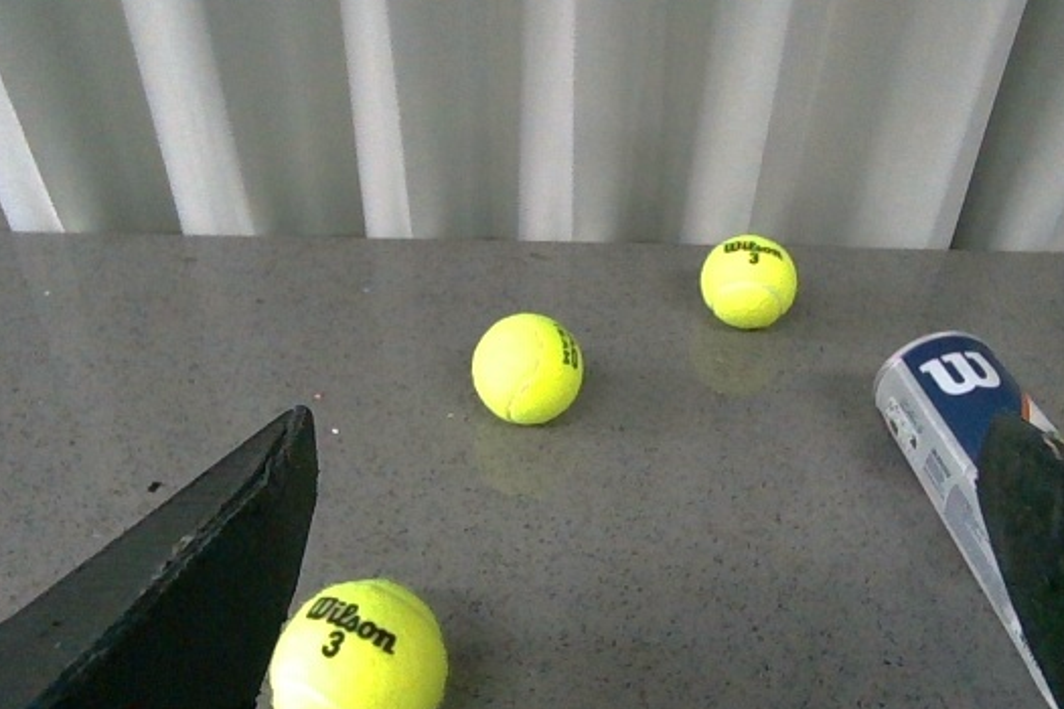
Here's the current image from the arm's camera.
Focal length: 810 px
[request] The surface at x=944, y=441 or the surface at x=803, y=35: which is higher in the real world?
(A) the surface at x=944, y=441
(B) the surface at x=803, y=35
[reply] B
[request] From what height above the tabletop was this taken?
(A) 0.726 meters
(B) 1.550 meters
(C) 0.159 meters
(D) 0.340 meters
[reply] D
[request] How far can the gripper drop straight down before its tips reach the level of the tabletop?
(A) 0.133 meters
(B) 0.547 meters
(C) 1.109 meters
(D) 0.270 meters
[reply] D
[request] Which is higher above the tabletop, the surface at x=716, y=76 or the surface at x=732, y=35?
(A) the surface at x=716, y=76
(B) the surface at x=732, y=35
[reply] B
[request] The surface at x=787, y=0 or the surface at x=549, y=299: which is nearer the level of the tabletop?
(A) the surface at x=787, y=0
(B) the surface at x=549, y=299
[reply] B
